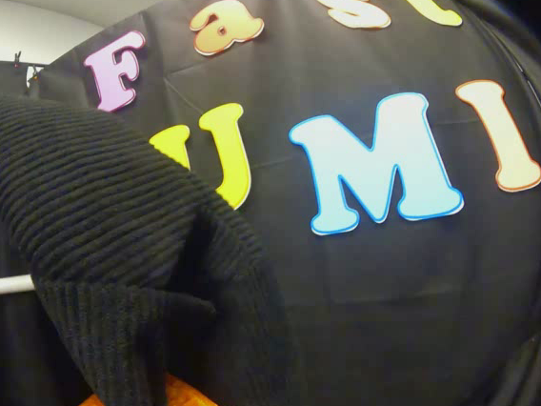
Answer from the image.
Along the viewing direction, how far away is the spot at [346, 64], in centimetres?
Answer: 64.4 cm
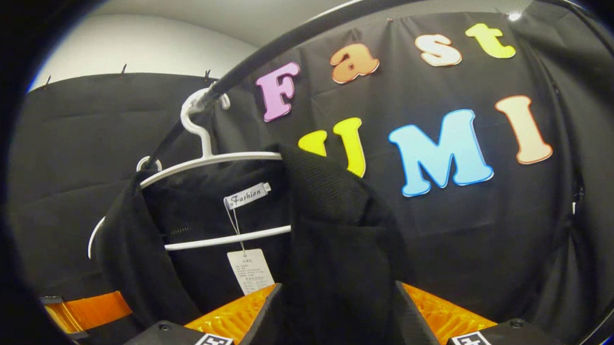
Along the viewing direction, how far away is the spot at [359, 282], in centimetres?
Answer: 18.4 cm
